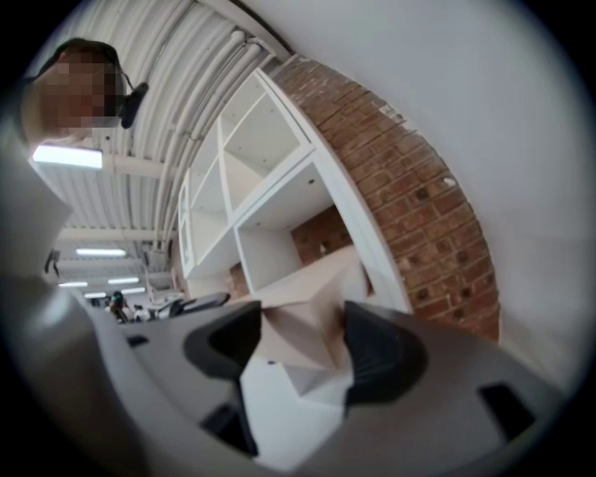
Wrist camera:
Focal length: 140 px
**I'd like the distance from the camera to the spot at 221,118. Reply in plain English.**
The spot at 221,118 sits 0.477 m from the camera.

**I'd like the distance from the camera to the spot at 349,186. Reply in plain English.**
The spot at 349,186 sits 0.175 m from the camera.

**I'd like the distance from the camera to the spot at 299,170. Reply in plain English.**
The spot at 299,170 sits 0.224 m from the camera.

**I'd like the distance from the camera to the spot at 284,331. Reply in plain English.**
The spot at 284,331 sits 0.088 m from the camera.

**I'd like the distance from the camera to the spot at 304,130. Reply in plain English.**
The spot at 304,130 sits 0.217 m from the camera.

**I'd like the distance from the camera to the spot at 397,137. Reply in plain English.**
The spot at 397,137 sits 0.357 m from the camera.

